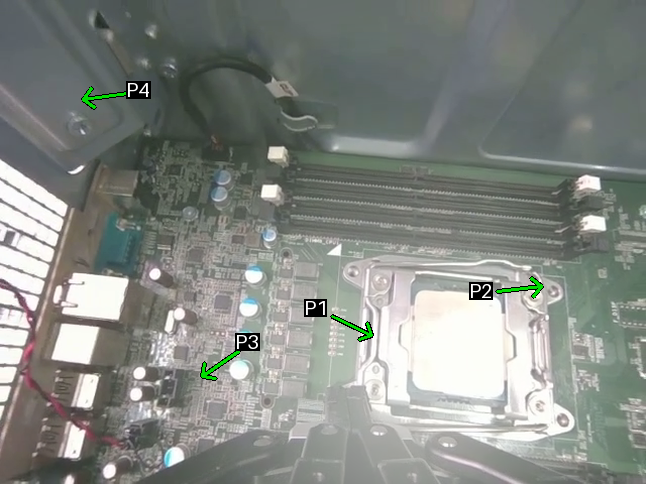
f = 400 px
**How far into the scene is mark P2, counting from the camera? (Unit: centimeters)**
18.2 centimetres

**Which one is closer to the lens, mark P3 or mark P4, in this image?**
mark P4

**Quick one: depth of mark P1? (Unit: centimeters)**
17.6 centimetres

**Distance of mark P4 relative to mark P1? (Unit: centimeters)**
14.0 centimetres

